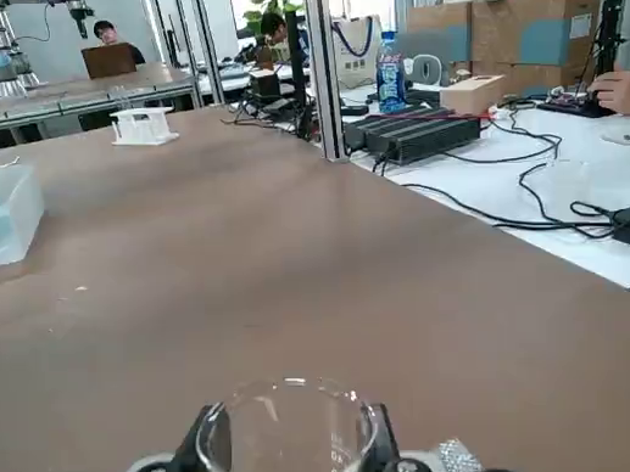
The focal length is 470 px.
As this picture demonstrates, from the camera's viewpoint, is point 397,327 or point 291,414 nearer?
point 291,414

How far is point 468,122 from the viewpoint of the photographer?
3.501 ft

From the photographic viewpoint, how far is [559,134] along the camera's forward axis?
1080mm

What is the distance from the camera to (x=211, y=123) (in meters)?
1.729

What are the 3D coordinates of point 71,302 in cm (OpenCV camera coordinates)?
(-33.7, 9.2, 65.2)

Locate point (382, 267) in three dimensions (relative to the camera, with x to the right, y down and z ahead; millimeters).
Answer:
(90, 42, 629)

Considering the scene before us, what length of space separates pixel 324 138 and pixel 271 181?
0.169 metres

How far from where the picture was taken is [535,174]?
2.846 ft

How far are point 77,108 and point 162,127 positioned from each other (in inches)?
47.19

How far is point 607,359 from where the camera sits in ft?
1.374

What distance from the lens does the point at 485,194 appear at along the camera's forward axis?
0.815m

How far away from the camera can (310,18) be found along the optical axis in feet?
3.223

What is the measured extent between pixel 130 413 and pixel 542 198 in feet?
2.207

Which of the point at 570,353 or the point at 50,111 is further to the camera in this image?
the point at 50,111

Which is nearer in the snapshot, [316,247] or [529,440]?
[529,440]

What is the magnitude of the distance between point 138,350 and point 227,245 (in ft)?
0.856

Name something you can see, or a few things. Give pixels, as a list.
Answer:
- beaker [286, 447]

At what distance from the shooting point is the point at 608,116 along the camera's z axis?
116.1 cm
